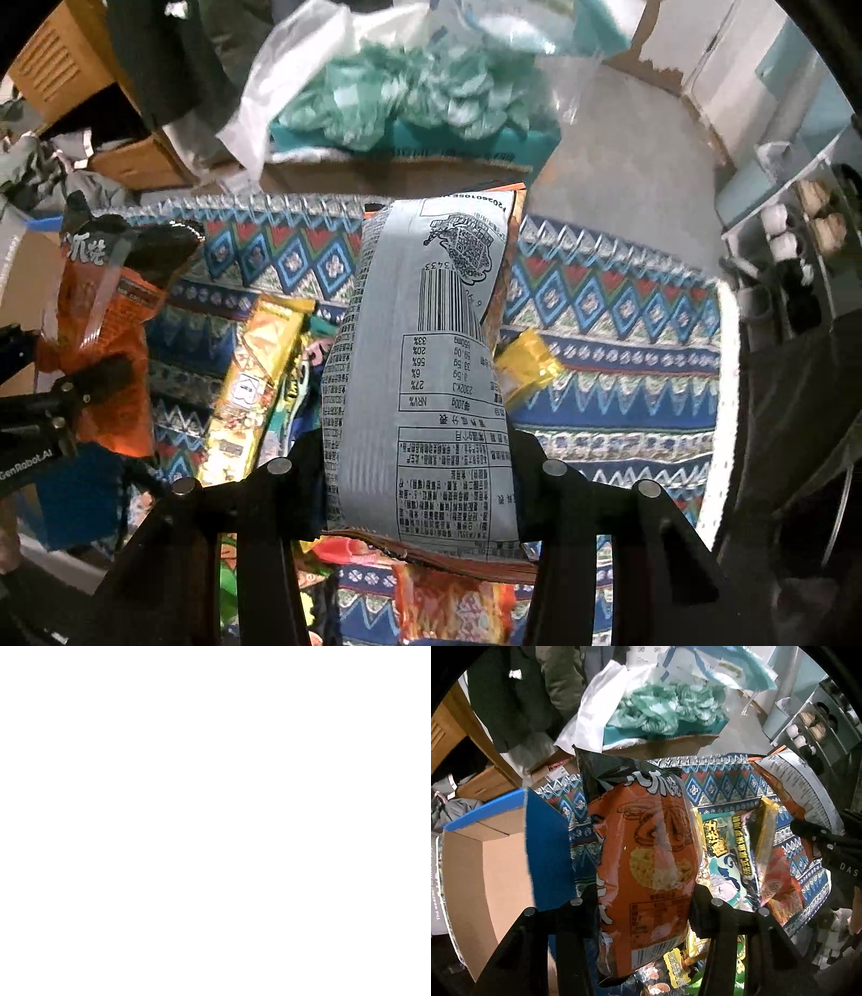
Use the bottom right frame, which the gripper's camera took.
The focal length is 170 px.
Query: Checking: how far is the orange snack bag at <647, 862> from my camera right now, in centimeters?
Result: approx. 7.5 cm
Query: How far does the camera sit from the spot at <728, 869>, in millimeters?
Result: approx. 196 mm
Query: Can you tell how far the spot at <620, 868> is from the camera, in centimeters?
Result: approx. 7.3 cm
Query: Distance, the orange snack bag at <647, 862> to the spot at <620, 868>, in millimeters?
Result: approx. 13 mm
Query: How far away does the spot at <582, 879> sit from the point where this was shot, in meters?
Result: approx. 0.199 m
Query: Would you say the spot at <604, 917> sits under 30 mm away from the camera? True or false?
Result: false
